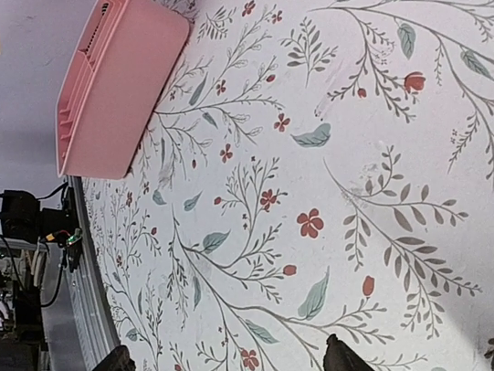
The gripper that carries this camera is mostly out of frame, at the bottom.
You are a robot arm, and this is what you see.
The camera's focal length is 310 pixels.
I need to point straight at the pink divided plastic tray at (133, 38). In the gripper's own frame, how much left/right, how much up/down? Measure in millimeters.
Left: 94 mm / up: 118 mm.
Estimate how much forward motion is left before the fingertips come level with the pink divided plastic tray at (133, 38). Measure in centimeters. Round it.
26 cm.
